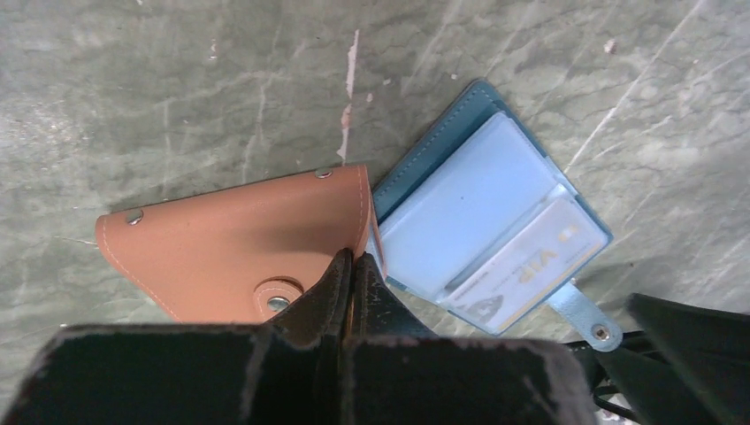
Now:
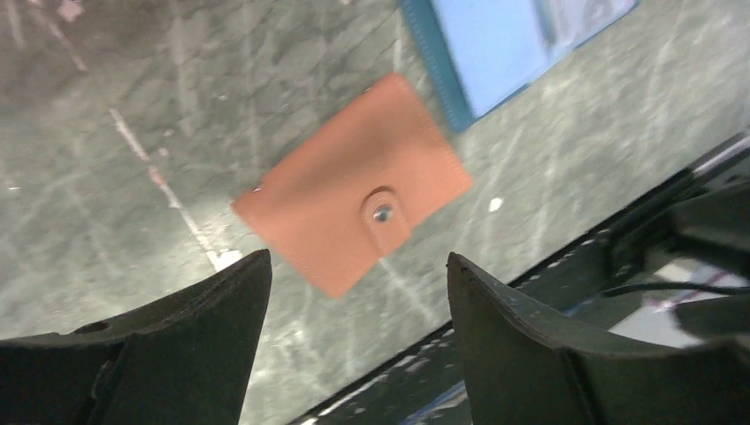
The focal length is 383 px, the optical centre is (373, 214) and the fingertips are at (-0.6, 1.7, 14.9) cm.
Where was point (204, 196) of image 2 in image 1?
[372, 159]
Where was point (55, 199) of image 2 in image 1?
[242, 89]
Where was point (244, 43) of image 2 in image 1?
[508, 37]
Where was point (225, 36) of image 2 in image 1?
[499, 21]
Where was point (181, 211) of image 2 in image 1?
[343, 162]
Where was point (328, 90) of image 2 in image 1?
[535, 121]
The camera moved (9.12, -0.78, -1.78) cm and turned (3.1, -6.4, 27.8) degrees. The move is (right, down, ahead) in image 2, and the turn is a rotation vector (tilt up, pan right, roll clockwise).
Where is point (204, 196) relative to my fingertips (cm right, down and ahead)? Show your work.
In image 1: (372, 159)
Lens distortion: small
Without the rotation = (372, 159) rotated by (-3.1, 6.4, -27.8) degrees = (393, 176)
Disparity in x = 393 - 204 = 189 px
Pixels from centre = 393 - 373 = 20 px
Depth = (focal length × move right - pixels from centre × move ahead) / disparity = (383 × 9.12 - 20 × (-1.78)) / 189 = (3492.96 - (-35.6)) / 189 = 3528.56 / 189 = 18.7 cm
Right of the camera = (x - centre x) × depth / focal length = (204 - 373) × 18.7 / 383 = -8.3 cm
Down from the camera = (y - centre y) × depth / focal length = (196 - 214) × 18.7 / 383 = -0.9 cm
Offset = (right, down, depth) - fingertips = (-8.3, -0.9, 18.7) - (-0.6, 1.7, 14.9) = (-7.7, -2.6, 3.8) cm
If I closed now, would that point be between the fingertips? no
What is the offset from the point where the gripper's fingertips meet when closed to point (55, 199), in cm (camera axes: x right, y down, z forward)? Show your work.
In image 1: (242, 89)
Lens distortion: small
Without the rotation = (242, 89) rotated by (-3.1, 6.4, -27.8) degrees = (252, 177)
Disparity in x = 252 - 55 = 197 px
Pixels from centre = 252 - 373 = -121 px
Depth = (focal length × move right - pixels from centre × move ahead) / disparity = (383 × 9.12 - (-121) × (-1.78)) / 197 = (3492.96 - 215.38) / 197 = 3277.58 / 197 = 16.6 cm
Right of the camera ≈ -14.0 cm
Down from the camera ≈ -0.7 cm
Offset = (right, down, depth) - fingertips = (-14.0, -0.7, 16.6) - (-0.6, 1.7, 14.9) = (-13.4, -2.4, 1.7) cm
If I closed now, would that point be between the fingertips? no
